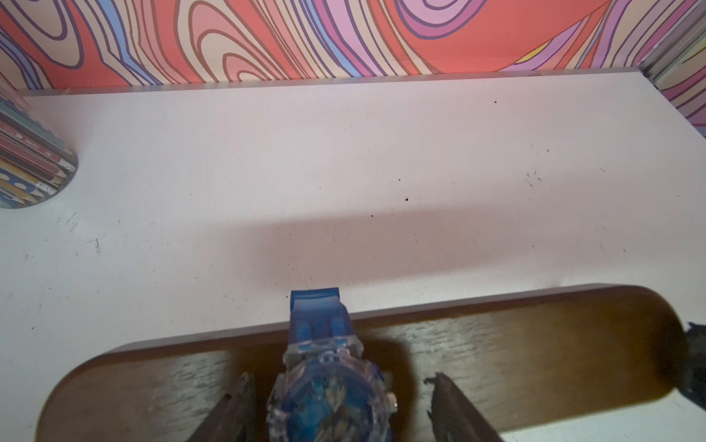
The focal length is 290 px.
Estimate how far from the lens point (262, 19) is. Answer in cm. About 37.2 centimetres
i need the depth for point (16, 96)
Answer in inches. About 9.8 inches
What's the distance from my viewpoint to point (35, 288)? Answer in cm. About 24.1 centimetres
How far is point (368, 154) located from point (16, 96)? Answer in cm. About 34.7 centimetres
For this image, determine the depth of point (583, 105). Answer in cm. About 46.4 centimetres
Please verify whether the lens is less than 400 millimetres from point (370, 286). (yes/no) Yes
